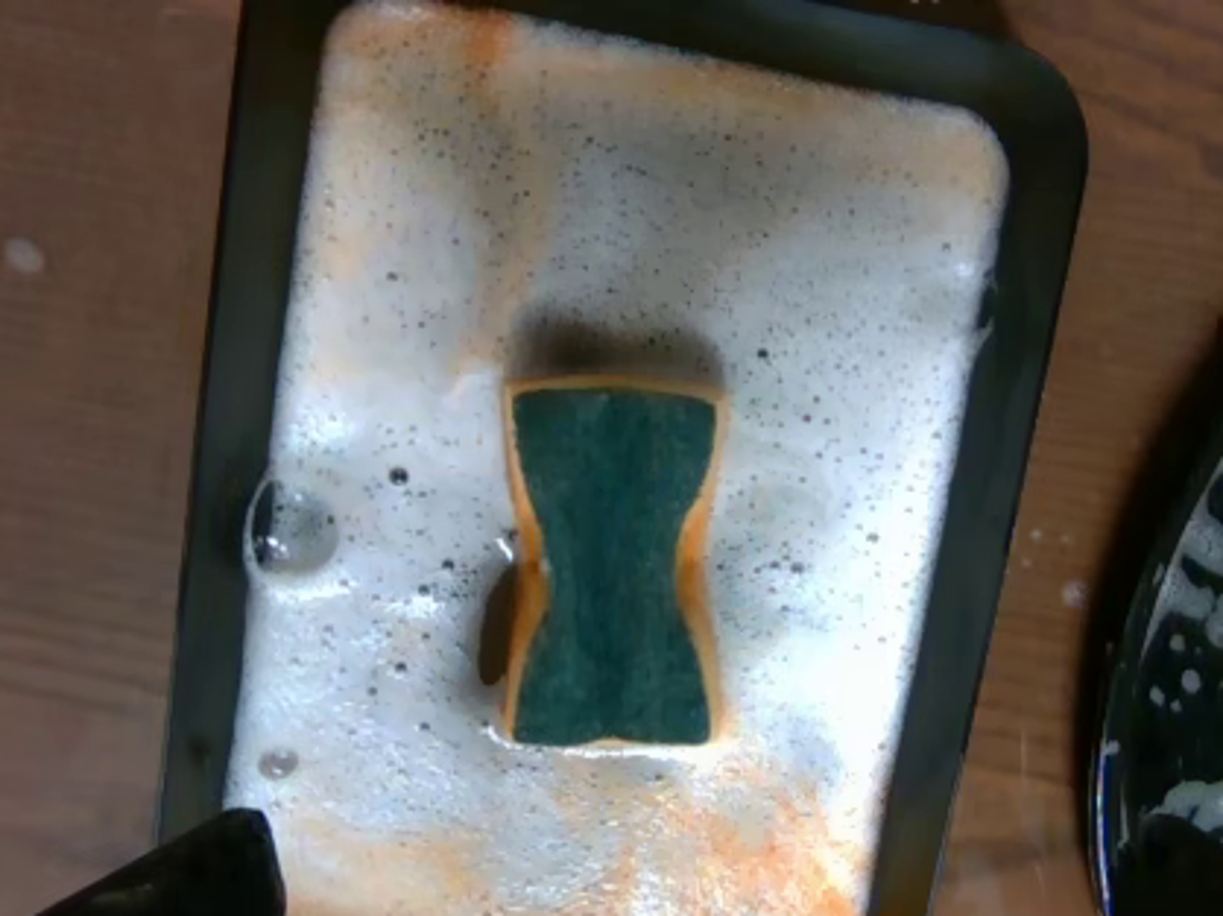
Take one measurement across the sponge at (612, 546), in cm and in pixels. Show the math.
Physical size: about 9.0 cm
Endpoints: (610, 745), (614, 376)
Size in the image = sqrt((614 - 610)^2 + (745 - 376)^2) = 369 px
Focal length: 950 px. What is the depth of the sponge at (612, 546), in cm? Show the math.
Distance from the camera = focal length * physical size / size in the image = 950 * 9.0 / 369 = 23.2 cm
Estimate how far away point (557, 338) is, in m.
0.243
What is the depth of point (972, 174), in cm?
24.8
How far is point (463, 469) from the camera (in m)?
0.244
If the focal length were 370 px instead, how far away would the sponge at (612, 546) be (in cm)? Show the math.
Distance from the camera = focal length * physical size / size in the image = 370 * 9.0 / 369 = 9.0 cm
